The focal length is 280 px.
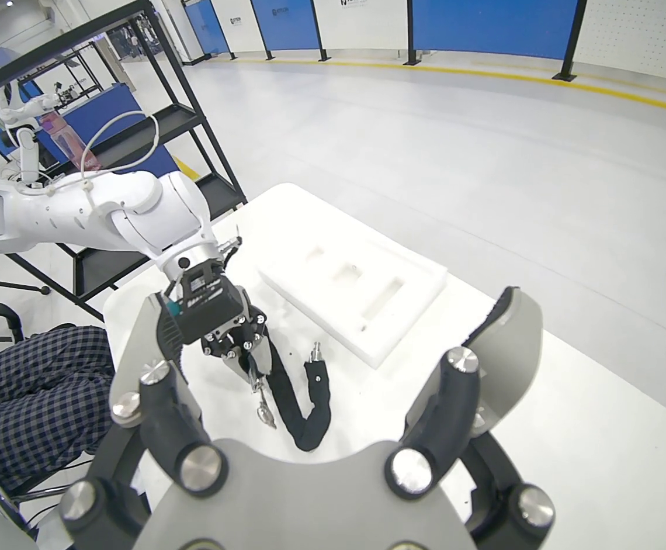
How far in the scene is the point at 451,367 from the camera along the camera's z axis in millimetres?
79

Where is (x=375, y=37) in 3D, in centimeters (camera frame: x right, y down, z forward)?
(47.6, -264.6, 300.5)

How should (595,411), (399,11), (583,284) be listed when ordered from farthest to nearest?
(399,11)
(583,284)
(595,411)

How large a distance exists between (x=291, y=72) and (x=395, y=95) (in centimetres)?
190.1

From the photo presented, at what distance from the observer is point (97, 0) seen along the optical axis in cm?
382.9

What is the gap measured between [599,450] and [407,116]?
2433 millimetres

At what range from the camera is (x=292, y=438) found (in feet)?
1.30

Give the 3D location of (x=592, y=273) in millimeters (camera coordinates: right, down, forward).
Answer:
(1038, -8, 1098)

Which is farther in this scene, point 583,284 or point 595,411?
point 583,284

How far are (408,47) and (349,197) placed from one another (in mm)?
2357

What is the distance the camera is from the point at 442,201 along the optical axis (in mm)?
1530

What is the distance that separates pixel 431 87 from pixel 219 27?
396.8cm

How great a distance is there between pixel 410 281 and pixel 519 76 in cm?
290.6

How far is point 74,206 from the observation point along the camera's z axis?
305mm

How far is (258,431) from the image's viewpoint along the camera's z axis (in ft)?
1.35

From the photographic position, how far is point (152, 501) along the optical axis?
362mm

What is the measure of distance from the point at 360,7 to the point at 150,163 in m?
2.83

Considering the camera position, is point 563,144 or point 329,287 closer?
point 329,287

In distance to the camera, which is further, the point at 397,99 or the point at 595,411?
the point at 397,99

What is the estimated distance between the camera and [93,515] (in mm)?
54

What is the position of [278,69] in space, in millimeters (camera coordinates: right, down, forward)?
(-778, -2941, 3847)

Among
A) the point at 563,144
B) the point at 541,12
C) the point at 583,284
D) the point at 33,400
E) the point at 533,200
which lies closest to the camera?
the point at 33,400

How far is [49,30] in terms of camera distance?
3.81 metres
